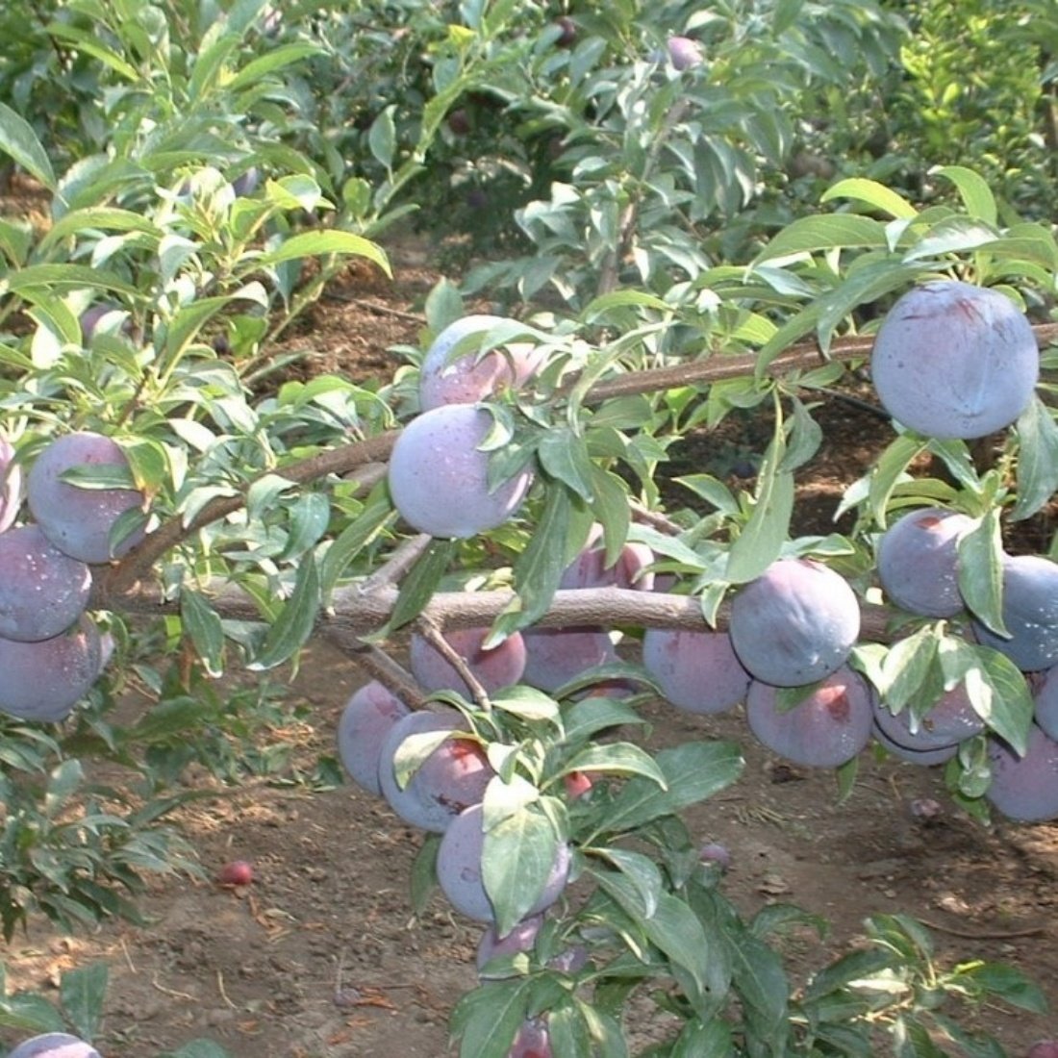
The ripe plum at x=955, y=360 measures 58 mm across.
Seen from the camera, the green leaf at x=539, y=565 lies at a depth of 919 mm.
